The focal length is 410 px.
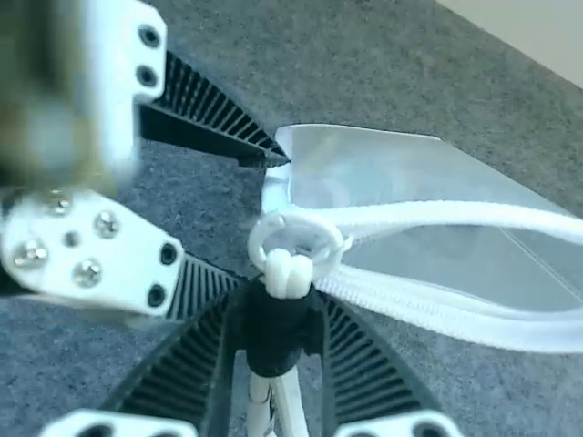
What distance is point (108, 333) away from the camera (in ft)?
0.749

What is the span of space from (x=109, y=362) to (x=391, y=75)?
1.017 ft

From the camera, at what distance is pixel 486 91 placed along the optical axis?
37.9 cm

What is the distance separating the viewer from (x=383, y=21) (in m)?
0.399

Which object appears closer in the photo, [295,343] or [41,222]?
[41,222]

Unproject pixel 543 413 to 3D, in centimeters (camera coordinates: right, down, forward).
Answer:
(14.7, 11.8, 24.9)

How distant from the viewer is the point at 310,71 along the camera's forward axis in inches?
13.75

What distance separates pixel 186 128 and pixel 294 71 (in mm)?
232

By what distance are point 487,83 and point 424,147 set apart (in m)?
0.116

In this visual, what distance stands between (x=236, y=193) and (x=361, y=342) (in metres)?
0.200

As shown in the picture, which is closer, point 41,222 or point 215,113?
point 41,222

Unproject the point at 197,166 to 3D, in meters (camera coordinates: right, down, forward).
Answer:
(-0.073, -0.037, 0.288)

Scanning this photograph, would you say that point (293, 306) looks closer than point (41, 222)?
No

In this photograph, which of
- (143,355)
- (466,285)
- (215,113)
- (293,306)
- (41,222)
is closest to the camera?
(41,222)

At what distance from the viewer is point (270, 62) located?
0.346 meters

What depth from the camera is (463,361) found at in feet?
0.837

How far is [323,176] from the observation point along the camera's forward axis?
0.950ft

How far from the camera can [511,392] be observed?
0.825 ft

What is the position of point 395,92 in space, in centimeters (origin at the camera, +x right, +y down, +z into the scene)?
(8.1, -11.0, 35.6)

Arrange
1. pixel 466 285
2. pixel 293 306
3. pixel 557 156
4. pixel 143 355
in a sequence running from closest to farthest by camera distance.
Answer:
pixel 293 306 → pixel 143 355 → pixel 466 285 → pixel 557 156

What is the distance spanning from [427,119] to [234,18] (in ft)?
0.622

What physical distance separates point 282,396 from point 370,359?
42mm

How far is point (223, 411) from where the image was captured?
0.089 m
